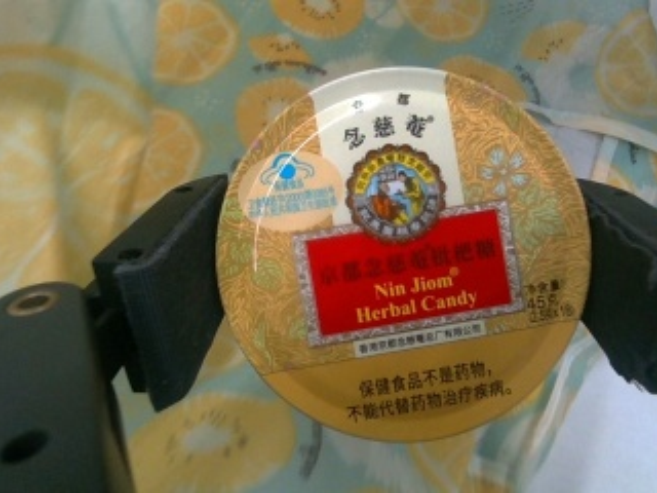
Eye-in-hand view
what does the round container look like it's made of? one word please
metal
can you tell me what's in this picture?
a black gripper is holding a round gold tin of nin jiom herbal candy in front of fabric printed with citrus slices.
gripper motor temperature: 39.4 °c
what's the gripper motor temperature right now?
39.4 °c
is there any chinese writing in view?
yes, there is
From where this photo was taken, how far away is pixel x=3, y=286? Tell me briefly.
Pixel x=3, y=286 lies at roughly 6.8 inches from the camera.
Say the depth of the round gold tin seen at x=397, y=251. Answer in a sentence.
From the look of it, the round gold tin seen at x=397, y=251 is 3.0 inches from the camera.
